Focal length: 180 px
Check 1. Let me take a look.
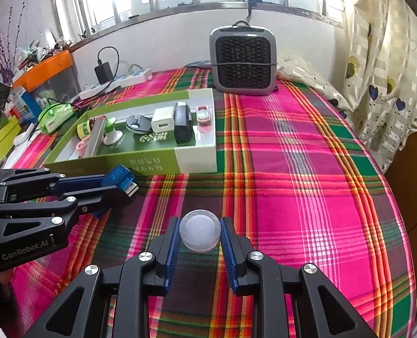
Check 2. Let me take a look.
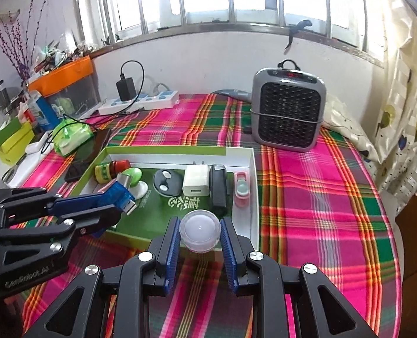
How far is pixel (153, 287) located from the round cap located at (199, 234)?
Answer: 5 cm
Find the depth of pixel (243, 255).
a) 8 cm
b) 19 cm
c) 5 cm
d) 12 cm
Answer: a) 8 cm
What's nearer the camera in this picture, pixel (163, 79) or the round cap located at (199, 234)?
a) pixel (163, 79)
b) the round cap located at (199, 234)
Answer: b) the round cap located at (199, 234)
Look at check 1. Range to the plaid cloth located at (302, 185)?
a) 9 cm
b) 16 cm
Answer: b) 16 cm
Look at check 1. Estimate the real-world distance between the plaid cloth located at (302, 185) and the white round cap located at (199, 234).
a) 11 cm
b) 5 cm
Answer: a) 11 cm
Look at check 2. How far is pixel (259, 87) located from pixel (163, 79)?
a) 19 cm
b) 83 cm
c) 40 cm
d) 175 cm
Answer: c) 40 cm
